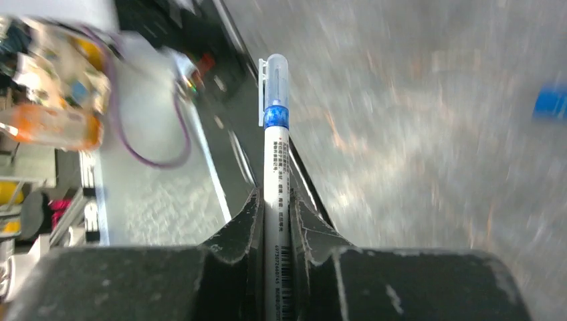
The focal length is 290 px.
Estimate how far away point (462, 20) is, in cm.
22.3
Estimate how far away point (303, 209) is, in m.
0.109
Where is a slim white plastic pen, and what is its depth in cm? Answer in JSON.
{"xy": [274, 112], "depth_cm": 13.6}
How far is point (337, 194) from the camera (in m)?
0.273
